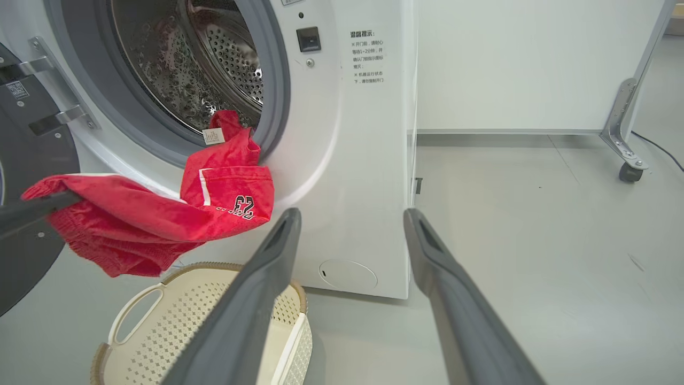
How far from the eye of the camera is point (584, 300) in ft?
1.433

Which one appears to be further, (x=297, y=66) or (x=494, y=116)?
(x=494, y=116)

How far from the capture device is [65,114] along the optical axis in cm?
34.2

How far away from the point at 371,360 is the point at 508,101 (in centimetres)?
75.3

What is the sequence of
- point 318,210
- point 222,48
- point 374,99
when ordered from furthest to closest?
point 222,48, point 318,210, point 374,99

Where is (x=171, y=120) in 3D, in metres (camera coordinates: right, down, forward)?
(-0.268, -0.150, 0.416)

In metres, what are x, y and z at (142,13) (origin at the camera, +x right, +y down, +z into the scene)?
(-0.342, -0.349, 0.441)

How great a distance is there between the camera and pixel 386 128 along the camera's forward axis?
260mm

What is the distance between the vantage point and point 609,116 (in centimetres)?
68.1

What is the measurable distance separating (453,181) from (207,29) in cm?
70.6

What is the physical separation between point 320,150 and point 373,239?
0.145 meters

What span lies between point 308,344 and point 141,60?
55.2 cm

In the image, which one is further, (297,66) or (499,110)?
(499,110)

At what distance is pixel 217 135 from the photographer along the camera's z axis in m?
0.400

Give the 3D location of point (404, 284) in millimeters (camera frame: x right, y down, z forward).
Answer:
(105, 113, 428)

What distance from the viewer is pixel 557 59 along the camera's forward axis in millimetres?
633

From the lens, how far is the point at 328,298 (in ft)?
1.702

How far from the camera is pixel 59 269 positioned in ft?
2.266

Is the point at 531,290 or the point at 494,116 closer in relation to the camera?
the point at 531,290

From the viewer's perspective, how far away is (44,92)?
1.059ft

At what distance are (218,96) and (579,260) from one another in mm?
841

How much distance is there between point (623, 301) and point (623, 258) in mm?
108

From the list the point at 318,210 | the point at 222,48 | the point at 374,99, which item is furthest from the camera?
the point at 222,48
